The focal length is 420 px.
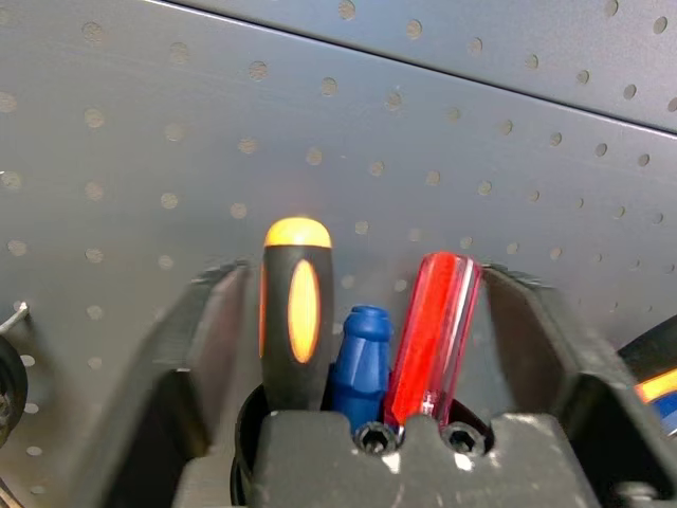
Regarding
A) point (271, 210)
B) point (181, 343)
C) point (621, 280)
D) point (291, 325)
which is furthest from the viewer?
point (621, 280)

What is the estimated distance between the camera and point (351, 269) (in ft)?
0.572

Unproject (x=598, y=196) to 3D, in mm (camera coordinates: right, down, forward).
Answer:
(119, -26, 187)

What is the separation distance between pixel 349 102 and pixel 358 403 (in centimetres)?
10.3

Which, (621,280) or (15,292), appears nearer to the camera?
(15,292)

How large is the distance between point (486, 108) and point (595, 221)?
84mm

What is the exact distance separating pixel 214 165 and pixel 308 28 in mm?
55

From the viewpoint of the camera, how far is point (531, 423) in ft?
0.208

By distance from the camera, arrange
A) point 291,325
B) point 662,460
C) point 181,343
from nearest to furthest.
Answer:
1. point 662,460
2. point 181,343
3. point 291,325

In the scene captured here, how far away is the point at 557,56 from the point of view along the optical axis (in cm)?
15.7

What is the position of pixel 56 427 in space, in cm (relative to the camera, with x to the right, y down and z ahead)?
(-12.1, 7.5, 17.8)

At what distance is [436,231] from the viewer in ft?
0.580

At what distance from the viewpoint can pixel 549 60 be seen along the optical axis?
15.7cm

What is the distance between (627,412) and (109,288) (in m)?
0.162

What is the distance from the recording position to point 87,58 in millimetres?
125

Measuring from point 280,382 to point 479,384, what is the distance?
13.7cm

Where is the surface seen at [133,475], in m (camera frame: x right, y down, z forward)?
(-0.033, 0.036, 0.066)

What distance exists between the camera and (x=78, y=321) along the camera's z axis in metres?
0.160

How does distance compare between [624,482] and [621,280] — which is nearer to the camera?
[624,482]

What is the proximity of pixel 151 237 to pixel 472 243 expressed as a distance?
0.132 m

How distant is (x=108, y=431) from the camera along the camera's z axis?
67 mm

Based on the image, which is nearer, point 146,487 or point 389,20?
point 146,487

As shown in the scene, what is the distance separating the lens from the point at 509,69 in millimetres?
155
